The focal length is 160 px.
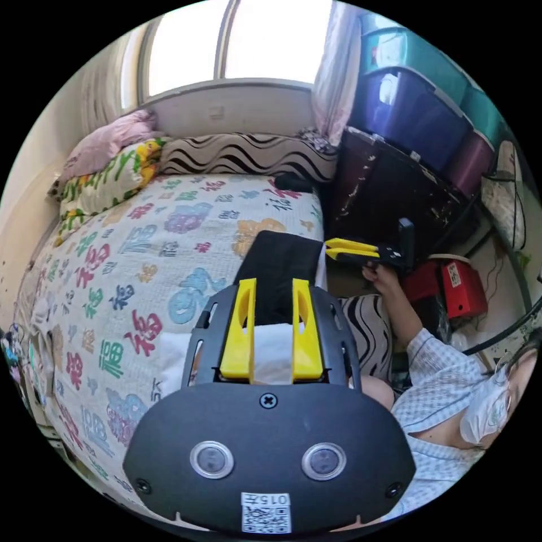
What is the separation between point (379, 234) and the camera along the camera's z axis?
0.61 metres

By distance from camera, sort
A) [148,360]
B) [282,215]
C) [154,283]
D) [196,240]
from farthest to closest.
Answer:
[282,215] → [196,240] → [154,283] → [148,360]

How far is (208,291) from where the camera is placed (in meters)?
0.40

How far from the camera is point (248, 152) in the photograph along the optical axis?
2.367 ft

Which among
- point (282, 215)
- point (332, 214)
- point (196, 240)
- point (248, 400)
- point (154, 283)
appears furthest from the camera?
point (332, 214)

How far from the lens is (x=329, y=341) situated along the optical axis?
7.2 cm

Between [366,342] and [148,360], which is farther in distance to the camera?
[366,342]

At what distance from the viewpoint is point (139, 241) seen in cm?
46.1

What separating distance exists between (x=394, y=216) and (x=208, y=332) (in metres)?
0.76

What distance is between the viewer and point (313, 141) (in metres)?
0.68

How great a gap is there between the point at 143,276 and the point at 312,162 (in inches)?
36.97

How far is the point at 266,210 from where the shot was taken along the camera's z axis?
615mm

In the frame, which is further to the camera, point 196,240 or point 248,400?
point 196,240

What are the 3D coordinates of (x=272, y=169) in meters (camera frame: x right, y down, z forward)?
(-0.004, -0.601, 0.776)

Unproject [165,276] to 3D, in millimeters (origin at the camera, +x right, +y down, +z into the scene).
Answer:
(-320, 0, 404)

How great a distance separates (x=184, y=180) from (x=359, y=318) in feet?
4.03

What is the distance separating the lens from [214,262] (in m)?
0.45

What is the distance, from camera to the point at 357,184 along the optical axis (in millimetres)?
533

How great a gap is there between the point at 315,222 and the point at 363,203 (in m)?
0.23

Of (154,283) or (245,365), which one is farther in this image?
(154,283)

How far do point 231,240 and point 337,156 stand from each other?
2.513 feet

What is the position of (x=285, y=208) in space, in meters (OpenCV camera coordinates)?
(0.053, -0.294, 0.646)

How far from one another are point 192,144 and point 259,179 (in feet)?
1.65
